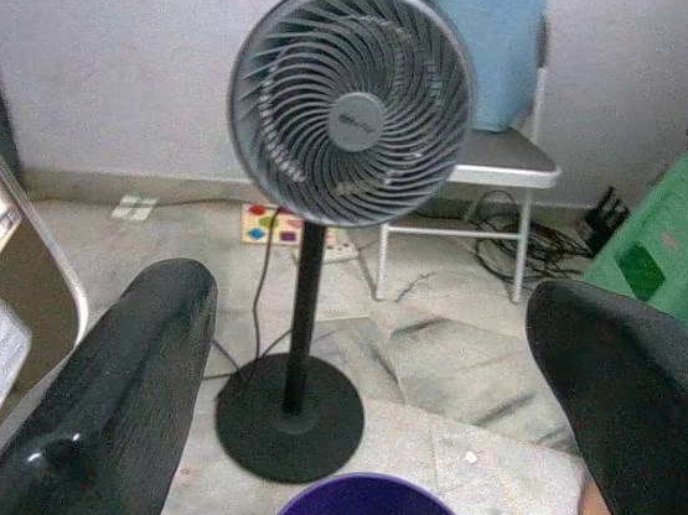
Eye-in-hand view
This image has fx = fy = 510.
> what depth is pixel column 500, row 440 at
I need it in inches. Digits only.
41.5
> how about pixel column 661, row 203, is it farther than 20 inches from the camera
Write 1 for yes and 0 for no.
1
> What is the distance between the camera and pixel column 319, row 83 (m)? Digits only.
0.517
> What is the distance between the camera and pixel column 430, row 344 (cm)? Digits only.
122.7
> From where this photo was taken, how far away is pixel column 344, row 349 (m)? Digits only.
1.169
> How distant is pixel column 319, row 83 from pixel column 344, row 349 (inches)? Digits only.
30.0
